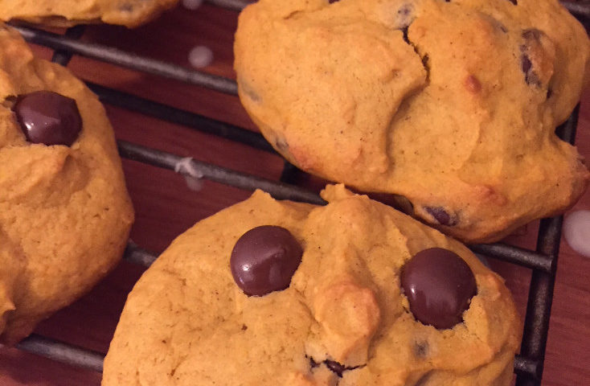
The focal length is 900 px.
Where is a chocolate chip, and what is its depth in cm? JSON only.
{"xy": [438, 287], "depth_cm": 11.5}
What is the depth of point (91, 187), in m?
0.132
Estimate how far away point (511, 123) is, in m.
0.128
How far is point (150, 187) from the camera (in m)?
0.151
